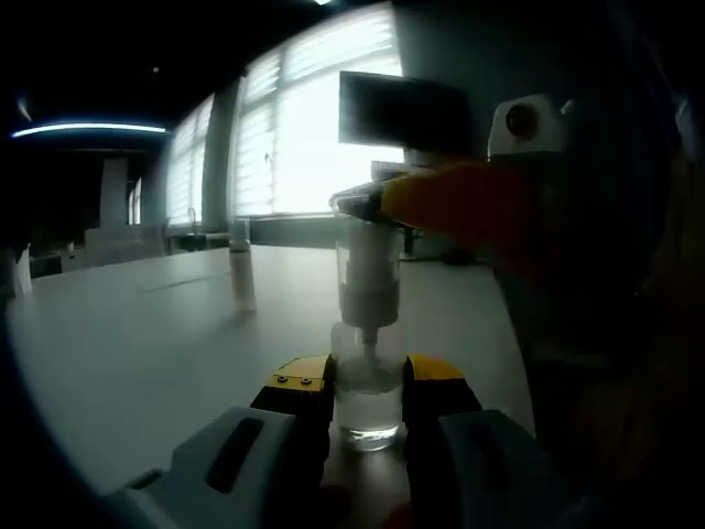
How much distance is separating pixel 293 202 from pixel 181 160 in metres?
2.83

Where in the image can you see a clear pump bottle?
(367, 386)

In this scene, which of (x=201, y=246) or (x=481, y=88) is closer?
(x=481, y=88)

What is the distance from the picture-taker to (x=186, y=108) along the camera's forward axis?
8.399 feet

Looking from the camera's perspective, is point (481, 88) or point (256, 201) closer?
point (481, 88)

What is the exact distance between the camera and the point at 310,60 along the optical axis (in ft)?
4.86

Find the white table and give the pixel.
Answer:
[142, 342]

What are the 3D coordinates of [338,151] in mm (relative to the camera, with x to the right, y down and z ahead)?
(-139, -688, 1449)

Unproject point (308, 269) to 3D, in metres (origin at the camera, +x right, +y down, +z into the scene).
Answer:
(-0.129, 0.035, 0.591)

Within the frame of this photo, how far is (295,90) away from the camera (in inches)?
61.96

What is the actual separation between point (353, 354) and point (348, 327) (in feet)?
0.04

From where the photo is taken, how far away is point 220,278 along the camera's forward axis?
472 millimetres

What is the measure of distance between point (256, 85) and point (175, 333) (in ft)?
8.60

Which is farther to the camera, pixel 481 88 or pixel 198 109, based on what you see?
pixel 198 109

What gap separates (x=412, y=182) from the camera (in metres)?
0.07

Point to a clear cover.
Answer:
(369, 249)

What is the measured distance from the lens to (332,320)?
0.883 feet

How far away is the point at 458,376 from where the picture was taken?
0.08 m

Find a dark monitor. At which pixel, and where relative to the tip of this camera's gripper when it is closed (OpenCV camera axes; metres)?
(402,109), offset (0.188, -0.680, 0.742)

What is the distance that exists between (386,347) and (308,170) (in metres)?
1.66

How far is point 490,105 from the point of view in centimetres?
86.5
